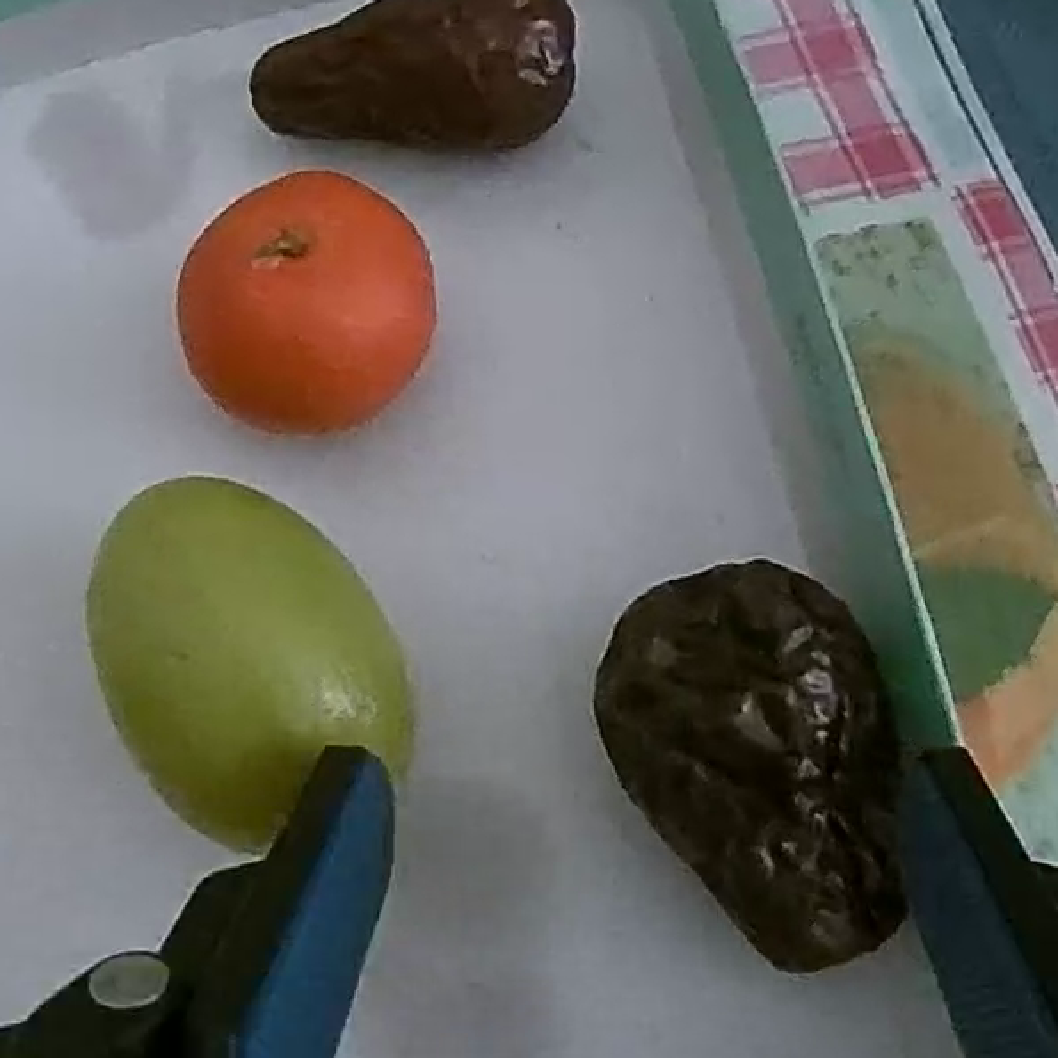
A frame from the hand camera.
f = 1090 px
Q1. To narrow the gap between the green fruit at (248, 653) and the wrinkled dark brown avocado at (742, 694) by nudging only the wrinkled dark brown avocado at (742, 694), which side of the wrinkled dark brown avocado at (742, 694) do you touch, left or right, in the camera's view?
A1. Right.

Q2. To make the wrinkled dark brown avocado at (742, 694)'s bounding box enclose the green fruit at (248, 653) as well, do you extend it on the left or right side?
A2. Left.

